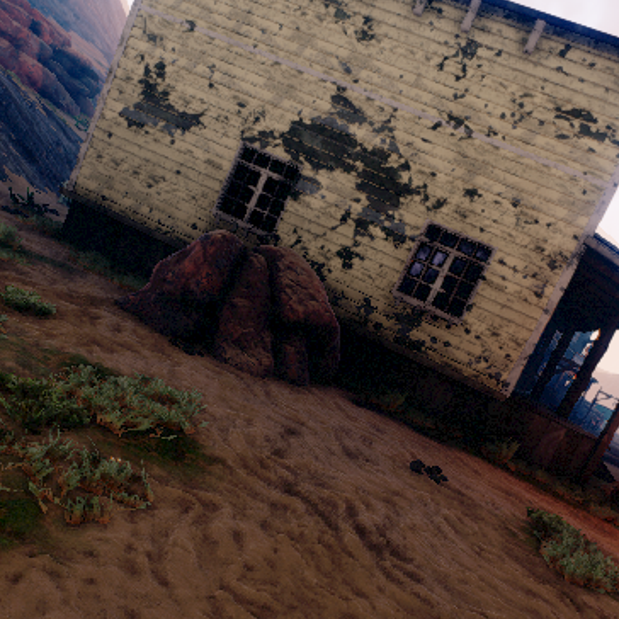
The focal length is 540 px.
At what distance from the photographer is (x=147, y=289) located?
7814 millimetres

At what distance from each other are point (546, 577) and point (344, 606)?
8.85ft

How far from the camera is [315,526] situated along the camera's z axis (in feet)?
11.4

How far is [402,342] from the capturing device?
10.3m

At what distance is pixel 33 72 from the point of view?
3337 cm

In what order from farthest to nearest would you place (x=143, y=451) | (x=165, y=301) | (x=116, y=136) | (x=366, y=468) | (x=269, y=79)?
1. (x=116, y=136)
2. (x=269, y=79)
3. (x=165, y=301)
4. (x=366, y=468)
5. (x=143, y=451)

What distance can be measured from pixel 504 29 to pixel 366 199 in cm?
372

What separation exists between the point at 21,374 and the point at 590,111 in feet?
32.4

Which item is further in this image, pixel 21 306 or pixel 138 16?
pixel 138 16

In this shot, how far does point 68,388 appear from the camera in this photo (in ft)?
12.7

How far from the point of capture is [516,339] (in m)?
9.83

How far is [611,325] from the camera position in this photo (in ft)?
39.6

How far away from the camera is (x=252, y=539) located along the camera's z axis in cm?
294

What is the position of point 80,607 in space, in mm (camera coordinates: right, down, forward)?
(-866, 1134, 1953)

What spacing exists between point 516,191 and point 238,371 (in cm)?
621

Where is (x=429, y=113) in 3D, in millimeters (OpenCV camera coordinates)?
(2211, -3526, 10454)

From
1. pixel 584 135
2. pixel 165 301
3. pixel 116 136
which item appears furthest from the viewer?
pixel 116 136

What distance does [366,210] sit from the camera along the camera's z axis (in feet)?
34.9

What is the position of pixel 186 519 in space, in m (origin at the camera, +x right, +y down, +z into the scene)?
(-0.67, 1.15, 2.87)

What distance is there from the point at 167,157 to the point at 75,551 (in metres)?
10.5

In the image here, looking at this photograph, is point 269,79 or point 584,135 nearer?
point 584,135

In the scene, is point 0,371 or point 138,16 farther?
point 138,16

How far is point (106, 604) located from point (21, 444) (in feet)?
4.13
